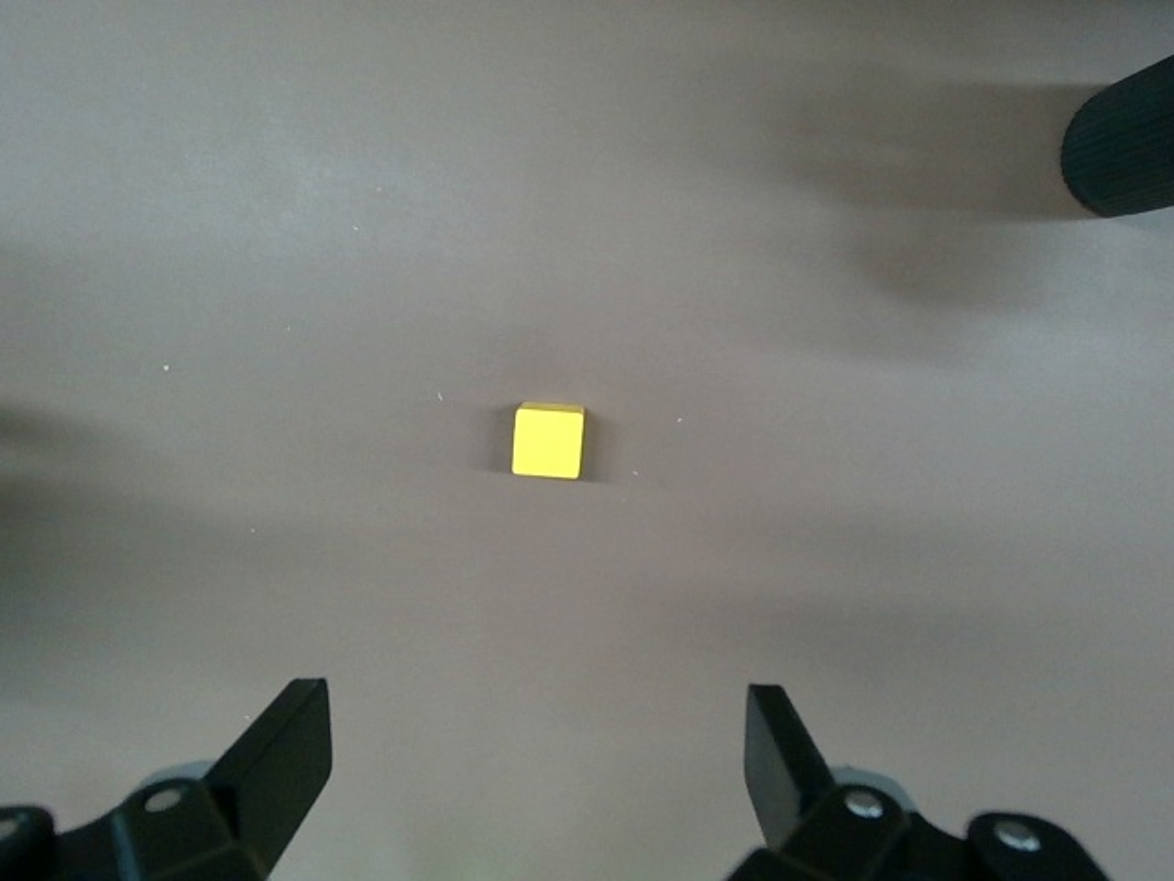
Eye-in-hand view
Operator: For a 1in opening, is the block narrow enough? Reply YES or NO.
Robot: NO
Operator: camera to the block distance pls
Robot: 20.6in
